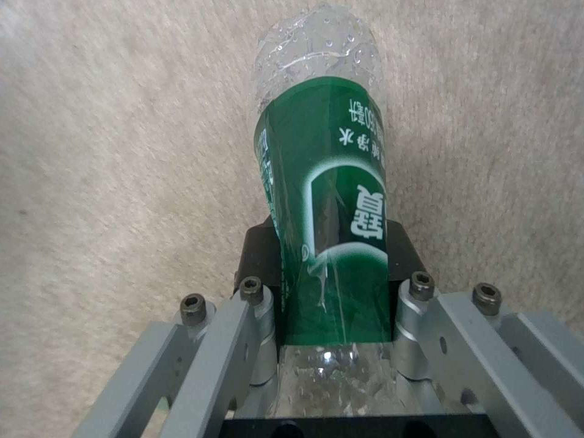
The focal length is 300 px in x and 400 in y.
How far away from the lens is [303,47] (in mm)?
116

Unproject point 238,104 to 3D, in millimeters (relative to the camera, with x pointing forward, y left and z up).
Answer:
(166, 30, 48)

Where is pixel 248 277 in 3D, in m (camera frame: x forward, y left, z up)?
(0.097, 0.014, -0.014)

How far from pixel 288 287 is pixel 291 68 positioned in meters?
0.062

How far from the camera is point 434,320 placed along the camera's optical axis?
82 millimetres

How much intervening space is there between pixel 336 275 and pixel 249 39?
126mm

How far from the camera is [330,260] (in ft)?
0.305

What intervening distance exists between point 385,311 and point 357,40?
0.262 ft

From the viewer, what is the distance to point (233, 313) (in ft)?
0.266

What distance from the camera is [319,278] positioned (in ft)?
0.307

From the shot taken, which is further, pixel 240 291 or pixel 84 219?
pixel 84 219

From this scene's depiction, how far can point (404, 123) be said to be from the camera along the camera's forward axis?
6.01 inches

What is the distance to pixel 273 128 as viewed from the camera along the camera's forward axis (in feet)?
0.365

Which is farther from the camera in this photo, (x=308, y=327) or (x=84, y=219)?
(x=84, y=219)

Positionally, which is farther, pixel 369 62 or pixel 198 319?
pixel 369 62

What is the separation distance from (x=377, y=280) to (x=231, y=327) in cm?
4.8

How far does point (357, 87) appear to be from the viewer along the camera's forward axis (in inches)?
4.41
